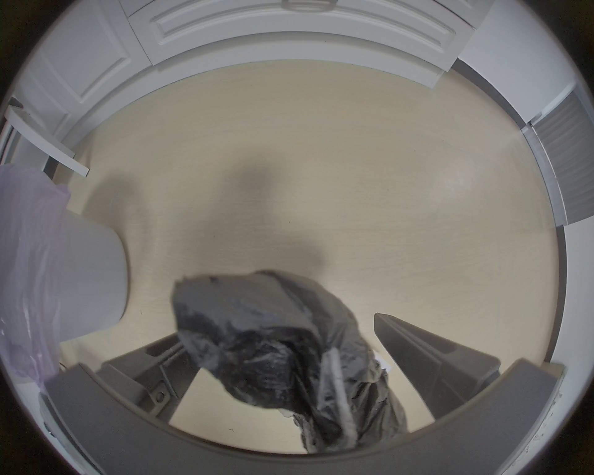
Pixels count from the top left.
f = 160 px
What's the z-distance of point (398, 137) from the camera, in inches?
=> 9.0 in
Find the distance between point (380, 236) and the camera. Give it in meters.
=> 0.194 m
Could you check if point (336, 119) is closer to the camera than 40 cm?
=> yes
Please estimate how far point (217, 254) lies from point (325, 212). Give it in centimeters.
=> 14.4 cm
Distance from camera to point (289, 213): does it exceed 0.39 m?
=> no
